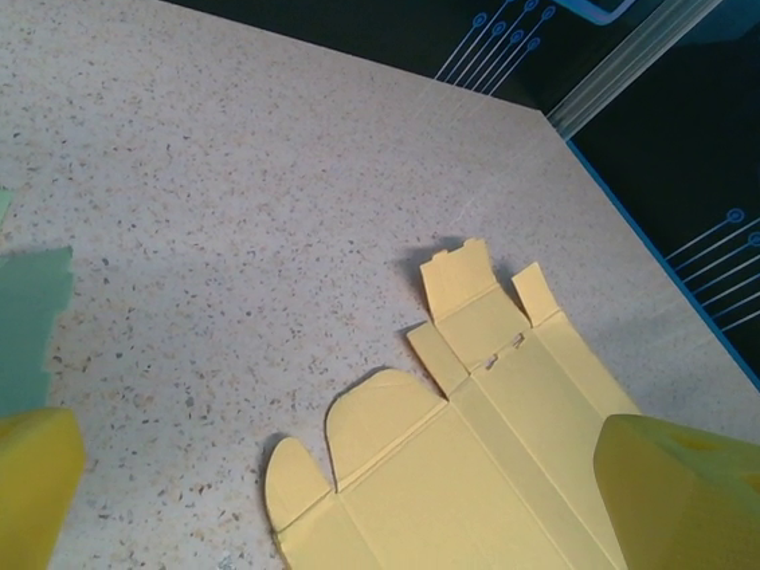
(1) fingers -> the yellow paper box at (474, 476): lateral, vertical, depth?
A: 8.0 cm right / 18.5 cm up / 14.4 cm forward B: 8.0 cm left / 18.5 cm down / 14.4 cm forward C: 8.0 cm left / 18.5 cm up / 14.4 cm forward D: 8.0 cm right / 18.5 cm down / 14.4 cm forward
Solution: D: 8.0 cm right / 18.5 cm down / 14.4 cm forward
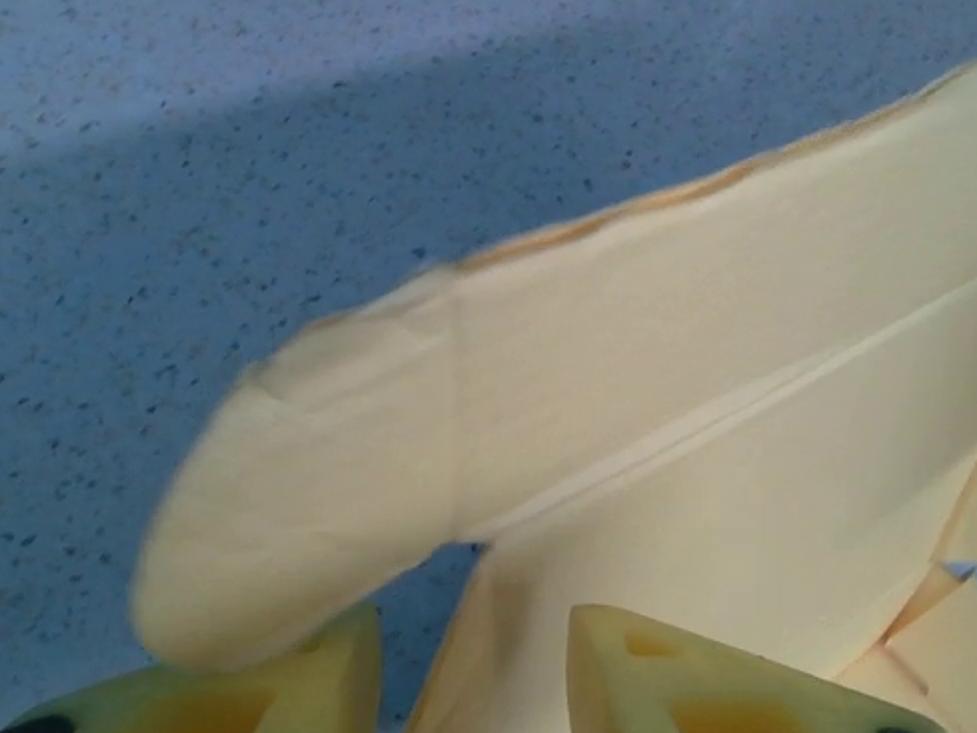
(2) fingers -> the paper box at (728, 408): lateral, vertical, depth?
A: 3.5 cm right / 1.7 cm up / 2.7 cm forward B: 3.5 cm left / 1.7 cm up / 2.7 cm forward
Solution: A: 3.5 cm right / 1.7 cm up / 2.7 cm forward
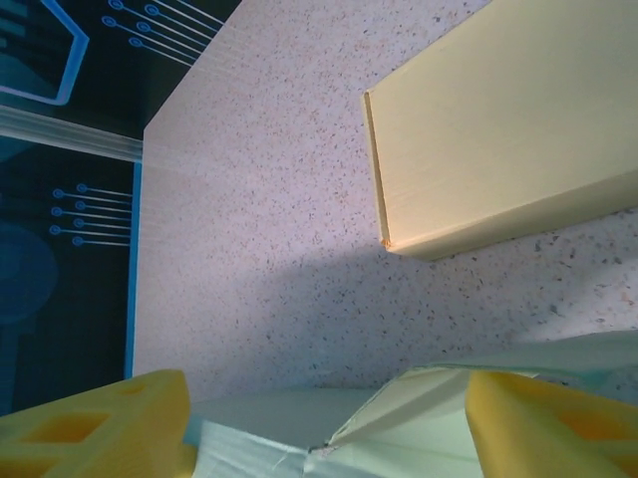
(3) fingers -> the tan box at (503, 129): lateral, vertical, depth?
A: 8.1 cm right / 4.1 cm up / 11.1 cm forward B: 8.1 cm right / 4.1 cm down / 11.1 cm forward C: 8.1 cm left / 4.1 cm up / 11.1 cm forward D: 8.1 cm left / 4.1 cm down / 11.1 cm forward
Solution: A: 8.1 cm right / 4.1 cm up / 11.1 cm forward
